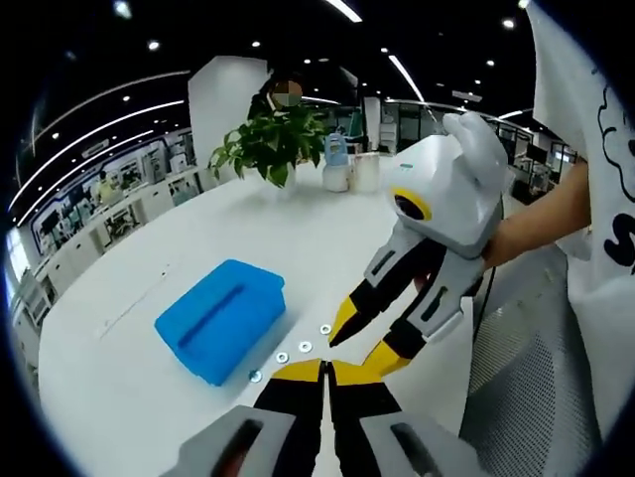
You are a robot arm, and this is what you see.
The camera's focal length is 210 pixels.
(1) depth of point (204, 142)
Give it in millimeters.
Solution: 2555
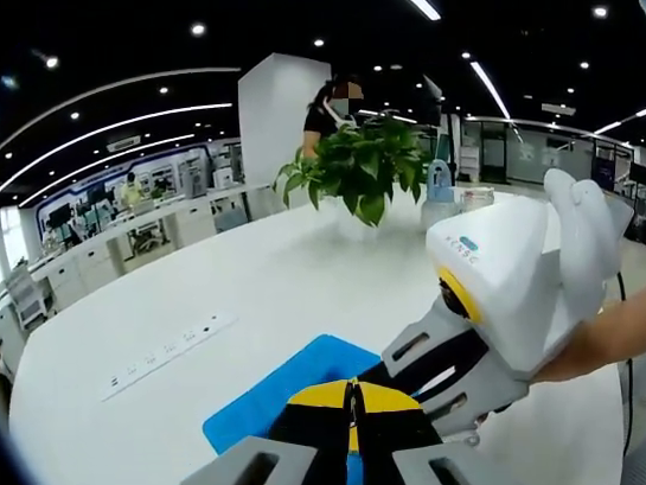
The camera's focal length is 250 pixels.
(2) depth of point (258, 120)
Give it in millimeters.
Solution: 2998
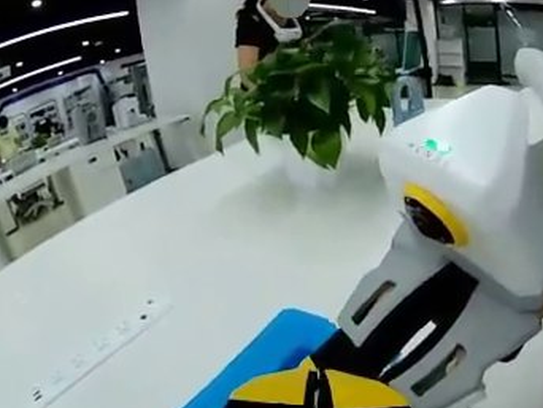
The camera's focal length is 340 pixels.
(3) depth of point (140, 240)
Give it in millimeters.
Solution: 654
